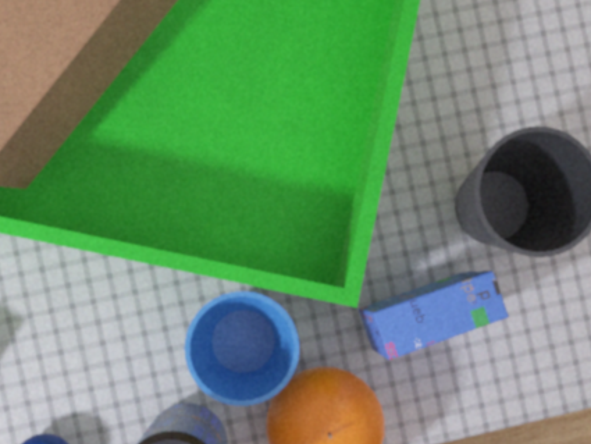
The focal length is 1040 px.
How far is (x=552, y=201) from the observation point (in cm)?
64.7

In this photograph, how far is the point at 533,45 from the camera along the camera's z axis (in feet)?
2.297

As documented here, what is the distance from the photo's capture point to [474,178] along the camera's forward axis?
0.582 metres

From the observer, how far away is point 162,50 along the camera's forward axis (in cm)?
68.7

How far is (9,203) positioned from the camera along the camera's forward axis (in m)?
0.677

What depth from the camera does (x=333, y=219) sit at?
68.5 centimetres

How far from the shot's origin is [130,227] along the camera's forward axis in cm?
67.9

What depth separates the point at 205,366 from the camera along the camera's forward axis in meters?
0.633

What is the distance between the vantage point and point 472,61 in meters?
0.698

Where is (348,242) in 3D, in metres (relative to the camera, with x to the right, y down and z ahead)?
(0.033, 0.013, 0.654)

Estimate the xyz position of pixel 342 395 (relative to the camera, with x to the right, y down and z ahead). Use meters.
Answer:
(0.028, 0.105, 0.620)
